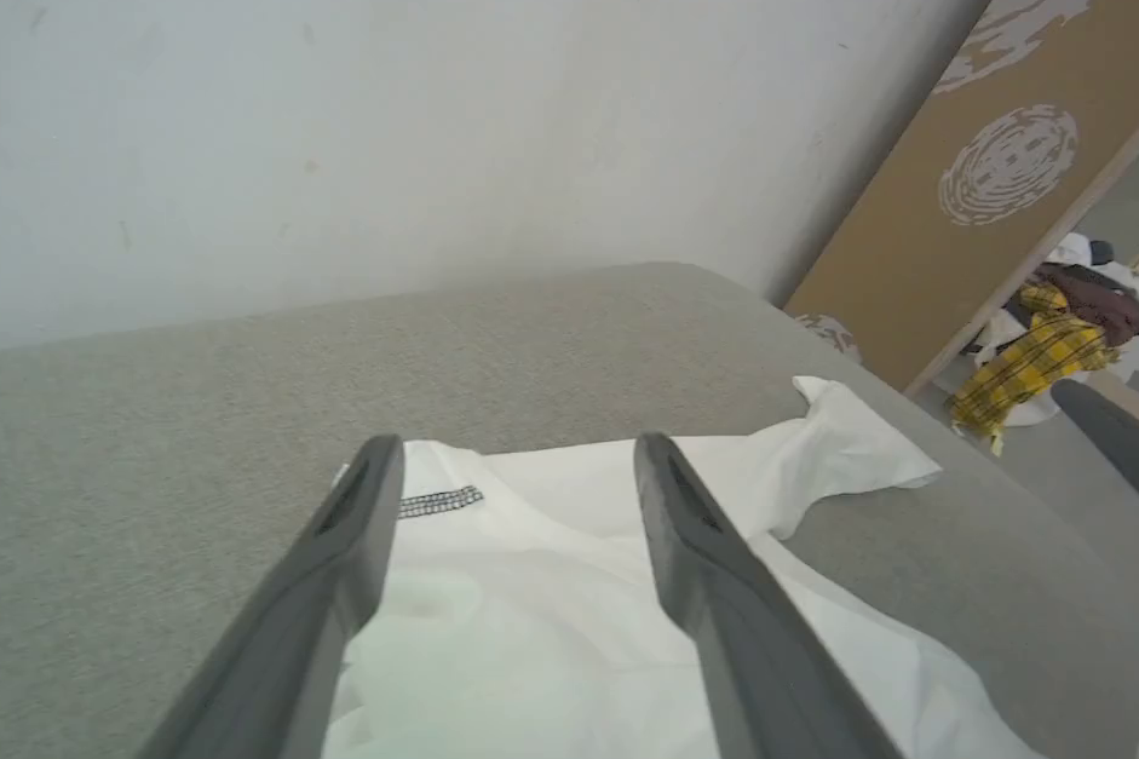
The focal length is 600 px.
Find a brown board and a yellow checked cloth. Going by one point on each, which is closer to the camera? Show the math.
Brown board: at (979, 187), depth ≈ 74.3 cm
Yellow checked cloth: at (1028, 362), depth ≈ 102.3 cm
Compare the depths: 74.3 < 102.3
Answer: brown board
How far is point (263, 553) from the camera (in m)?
0.22
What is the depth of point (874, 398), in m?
0.51
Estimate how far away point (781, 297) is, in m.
1.05
